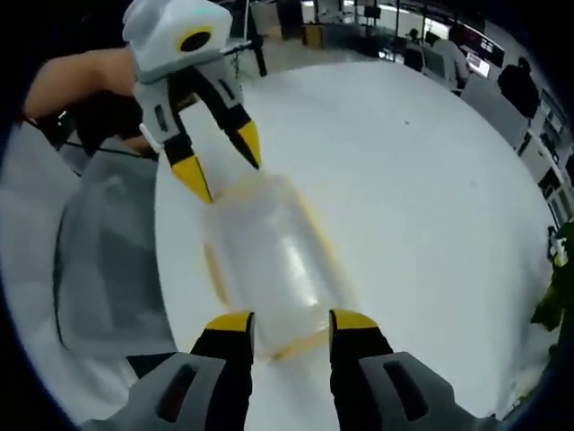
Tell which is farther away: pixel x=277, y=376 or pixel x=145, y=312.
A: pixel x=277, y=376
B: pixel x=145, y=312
B
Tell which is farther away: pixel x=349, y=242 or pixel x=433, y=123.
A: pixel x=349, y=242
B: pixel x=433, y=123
B
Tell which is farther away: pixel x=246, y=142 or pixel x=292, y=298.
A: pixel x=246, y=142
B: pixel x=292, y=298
B
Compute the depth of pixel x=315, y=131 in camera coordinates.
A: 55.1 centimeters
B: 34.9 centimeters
B
